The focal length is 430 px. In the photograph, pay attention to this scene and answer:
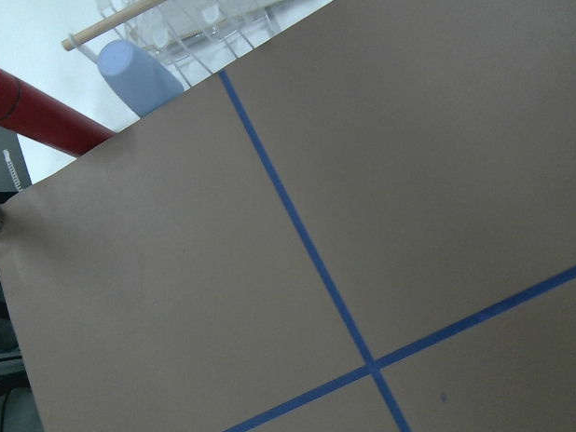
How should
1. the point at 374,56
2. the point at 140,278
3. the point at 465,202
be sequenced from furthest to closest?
the point at 140,278 → the point at 374,56 → the point at 465,202

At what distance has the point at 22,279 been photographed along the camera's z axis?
52.6 centimetres

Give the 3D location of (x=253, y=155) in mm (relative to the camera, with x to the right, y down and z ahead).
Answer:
(-37, -67, 477)

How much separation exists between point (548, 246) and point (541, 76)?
16.5 centimetres

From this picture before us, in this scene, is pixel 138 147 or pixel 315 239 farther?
pixel 138 147

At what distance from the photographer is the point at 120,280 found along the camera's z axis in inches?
19.51

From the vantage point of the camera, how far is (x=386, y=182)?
442 mm

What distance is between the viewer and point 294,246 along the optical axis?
45.4 cm

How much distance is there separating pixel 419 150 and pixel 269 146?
0.517 feet

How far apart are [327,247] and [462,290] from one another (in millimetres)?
135

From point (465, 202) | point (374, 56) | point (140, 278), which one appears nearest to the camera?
point (465, 202)

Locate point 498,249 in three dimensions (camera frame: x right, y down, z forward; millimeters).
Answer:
(198, 32, 409)

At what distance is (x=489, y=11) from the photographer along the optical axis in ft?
1.445

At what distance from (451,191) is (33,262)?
0.485 meters

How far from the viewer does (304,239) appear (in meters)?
0.454

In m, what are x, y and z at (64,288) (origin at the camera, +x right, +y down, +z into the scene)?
(-0.262, 0.085, 0.508)

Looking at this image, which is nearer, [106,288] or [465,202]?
[465,202]

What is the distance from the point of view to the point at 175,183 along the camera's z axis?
495mm

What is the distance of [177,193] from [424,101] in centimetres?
28.5

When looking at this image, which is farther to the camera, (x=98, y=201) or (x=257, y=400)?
(x=98, y=201)

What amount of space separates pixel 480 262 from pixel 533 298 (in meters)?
0.055

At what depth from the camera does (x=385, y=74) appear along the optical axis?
45.6 cm

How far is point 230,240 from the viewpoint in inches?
18.55
